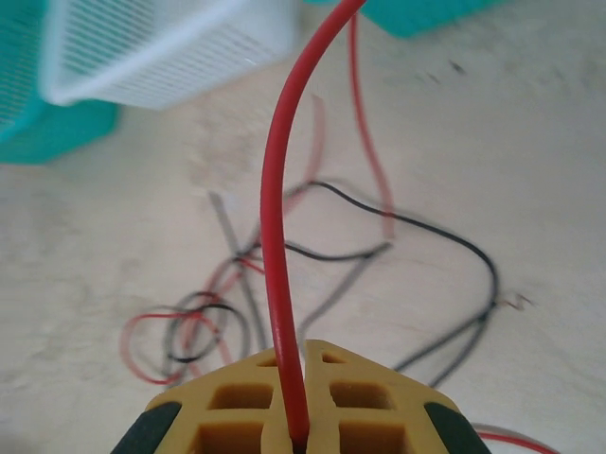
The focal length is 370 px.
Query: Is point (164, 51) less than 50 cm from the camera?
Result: yes
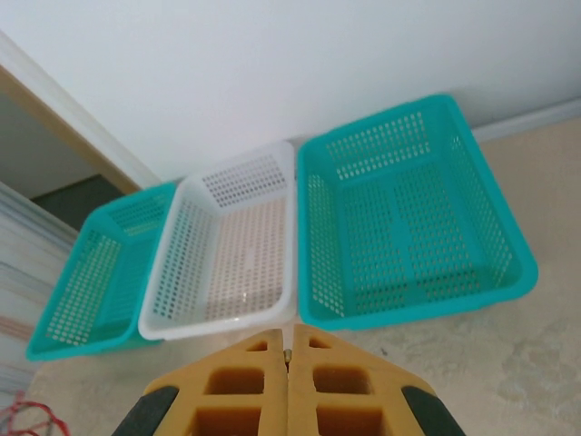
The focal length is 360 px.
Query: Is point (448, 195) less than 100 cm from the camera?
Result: yes
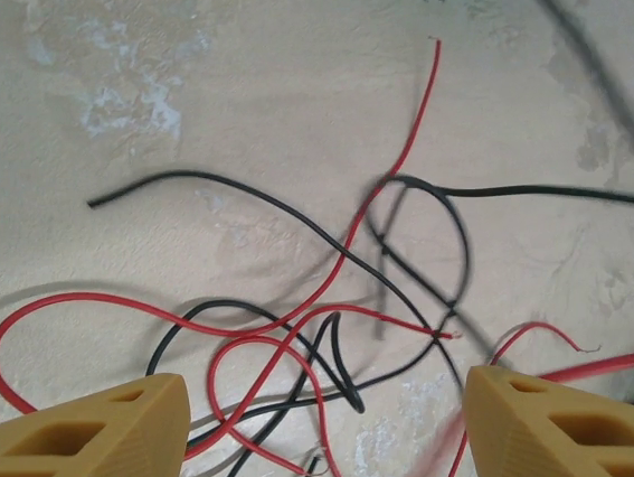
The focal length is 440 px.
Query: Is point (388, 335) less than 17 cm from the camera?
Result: no
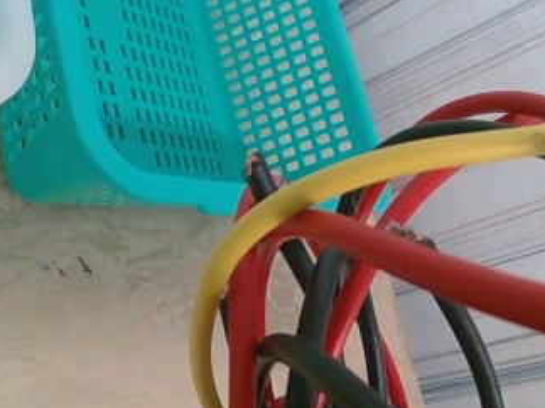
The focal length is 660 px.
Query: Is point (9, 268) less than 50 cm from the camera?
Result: yes
